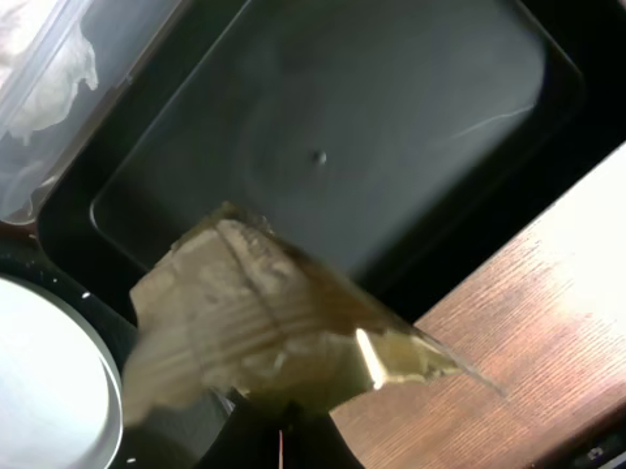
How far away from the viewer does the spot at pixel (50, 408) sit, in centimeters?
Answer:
28.8cm.
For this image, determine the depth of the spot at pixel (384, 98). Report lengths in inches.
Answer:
9.0in.
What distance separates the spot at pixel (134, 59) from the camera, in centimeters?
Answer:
20.7cm.
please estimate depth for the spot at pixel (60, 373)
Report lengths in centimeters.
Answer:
27.8cm.
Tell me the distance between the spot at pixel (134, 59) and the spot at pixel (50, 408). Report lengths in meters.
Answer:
0.249m.
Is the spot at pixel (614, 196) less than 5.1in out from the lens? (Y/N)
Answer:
N.
